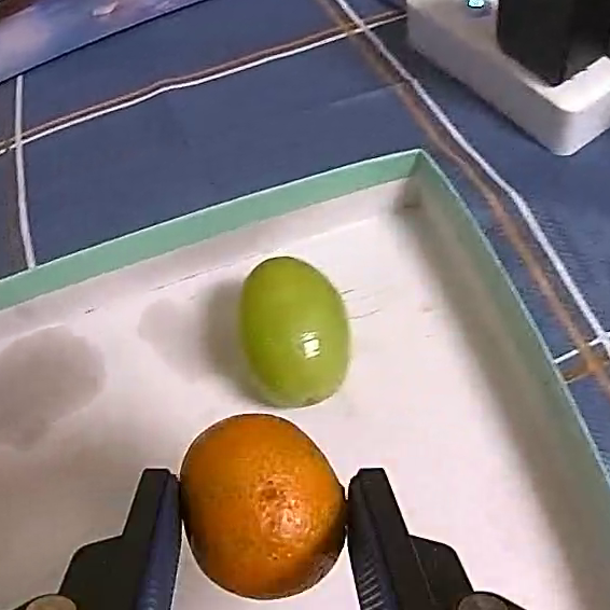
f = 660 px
Query: Is the green fruit at 292,314 skinnier than 2 cm?
Result: no
Query: Horizontally speaking, does the power strip need to move left or right to be in the middle of the image?
Result: left
Query: Someone wants to drag the green fruit at 292,314 to the power strip. Do they drag it right or left in the picture?
Result: right
Query: In image coordinates, must the green fruit at 292,314 move up or down to reach the power strip?
Result: up
